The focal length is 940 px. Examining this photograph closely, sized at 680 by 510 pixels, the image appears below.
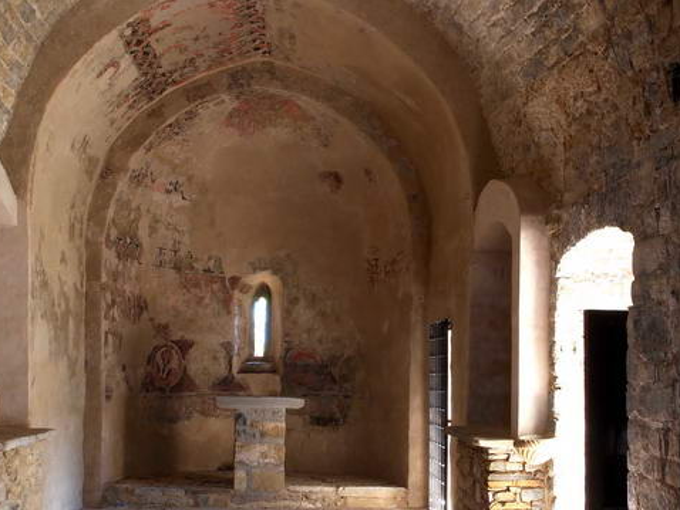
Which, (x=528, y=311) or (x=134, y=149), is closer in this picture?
(x=528, y=311)

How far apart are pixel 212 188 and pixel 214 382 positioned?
2540 mm

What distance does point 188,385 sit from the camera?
1214cm

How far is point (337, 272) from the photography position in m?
12.6

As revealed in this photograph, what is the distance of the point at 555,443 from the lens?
717cm

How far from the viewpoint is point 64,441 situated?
9.72 meters

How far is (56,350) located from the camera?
30.7 ft

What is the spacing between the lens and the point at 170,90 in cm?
1066

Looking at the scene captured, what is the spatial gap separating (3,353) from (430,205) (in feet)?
16.0

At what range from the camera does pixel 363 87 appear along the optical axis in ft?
34.2

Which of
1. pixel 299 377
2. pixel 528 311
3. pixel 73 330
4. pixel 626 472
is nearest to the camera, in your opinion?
pixel 626 472

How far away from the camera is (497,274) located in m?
8.55

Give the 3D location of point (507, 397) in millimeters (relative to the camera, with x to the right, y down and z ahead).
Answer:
(1534, 1305, 8487)

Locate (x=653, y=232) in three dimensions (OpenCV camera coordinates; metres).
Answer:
(1.85, -0.13, 5.45)

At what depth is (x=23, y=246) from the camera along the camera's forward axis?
27.0 feet

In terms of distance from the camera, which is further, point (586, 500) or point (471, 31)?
point (471, 31)

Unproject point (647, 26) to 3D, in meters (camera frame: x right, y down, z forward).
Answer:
(1.74, -1.29, 5.28)

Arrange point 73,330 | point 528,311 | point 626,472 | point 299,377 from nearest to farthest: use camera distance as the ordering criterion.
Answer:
point 626,472
point 528,311
point 73,330
point 299,377

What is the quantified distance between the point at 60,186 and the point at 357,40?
325 centimetres

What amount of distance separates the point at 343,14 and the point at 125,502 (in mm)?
5784

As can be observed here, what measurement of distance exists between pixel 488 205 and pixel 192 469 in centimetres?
609

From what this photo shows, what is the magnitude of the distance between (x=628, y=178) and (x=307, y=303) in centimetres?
714

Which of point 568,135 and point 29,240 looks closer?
point 568,135
